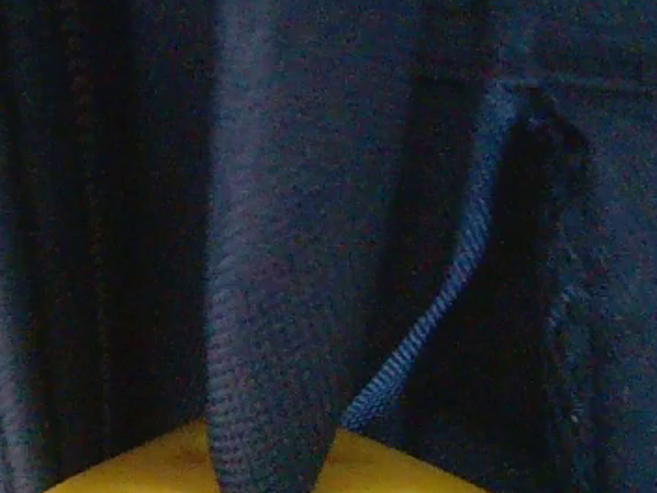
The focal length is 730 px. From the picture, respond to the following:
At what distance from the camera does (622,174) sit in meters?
0.09

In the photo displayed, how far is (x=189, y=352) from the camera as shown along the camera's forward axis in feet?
0.33

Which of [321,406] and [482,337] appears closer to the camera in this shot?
[321,406]

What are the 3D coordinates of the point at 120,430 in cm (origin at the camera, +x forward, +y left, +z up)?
(10.8, 3.1, -2.7)

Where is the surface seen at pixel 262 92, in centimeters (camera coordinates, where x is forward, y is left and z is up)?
(7.0, 0.6, 1.5)

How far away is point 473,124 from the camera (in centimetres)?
8.6

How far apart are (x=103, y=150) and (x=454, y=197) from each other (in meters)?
0.04

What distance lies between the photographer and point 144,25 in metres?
0.09

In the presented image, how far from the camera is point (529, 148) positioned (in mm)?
87

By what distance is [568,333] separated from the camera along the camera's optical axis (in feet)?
0.31

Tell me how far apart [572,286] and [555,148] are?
0.02 meters

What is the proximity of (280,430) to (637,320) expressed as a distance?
4.7 cm

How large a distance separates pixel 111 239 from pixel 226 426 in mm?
35

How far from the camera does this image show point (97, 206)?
0.307 ft

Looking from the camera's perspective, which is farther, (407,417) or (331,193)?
(407,417)

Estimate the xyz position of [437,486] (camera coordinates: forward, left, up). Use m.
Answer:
(0.076, -0.011, -0.024)

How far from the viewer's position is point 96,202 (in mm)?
93

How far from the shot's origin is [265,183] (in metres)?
0.07

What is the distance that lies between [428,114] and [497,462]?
5.1cm

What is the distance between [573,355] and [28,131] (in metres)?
0.07

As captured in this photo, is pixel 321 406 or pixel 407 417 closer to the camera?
pixel 321 406
